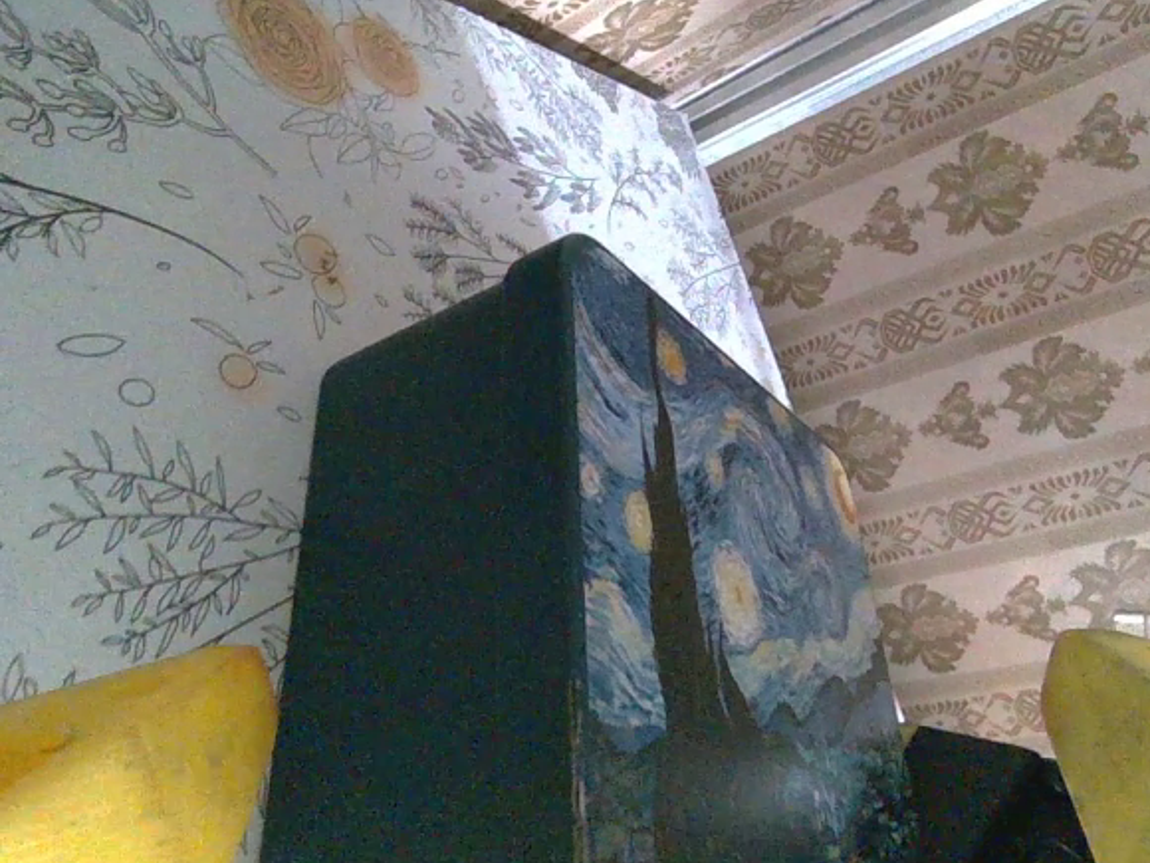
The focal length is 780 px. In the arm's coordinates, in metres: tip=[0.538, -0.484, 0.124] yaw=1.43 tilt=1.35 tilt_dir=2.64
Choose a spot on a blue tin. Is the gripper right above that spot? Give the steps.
Blue tin: at (595, 612)
Where the gripper would land: (192, 786)
Gap right in the image ≈ 0.015 m
Gap up in the image ≈ 0.019 m
Image right, in the arm's axes = (cos(yaw), sin(yaw)) = (cos(1.43), sin(1.43)) = (0.140, 0.990)
Image up, in the arm's axes = (-sin(yaw), cos(yaw)) = (-0.990, 0.140)
Move = gap right · image right + gap up · image up = 0.015 · (0.140, 0.990) + 0.019 · (-0.990, 0.140) = (-0.017, 0.018) m
Target = tip + move = (0.538, -0.484) + (-0.017, 0.018) = (0.521, -0.466) m
Length of the move = √((-0.017)² + 0.018²) = 0.025 m
Lined up (within 0.02 m)? 0.025 ≥ 0.02, so no
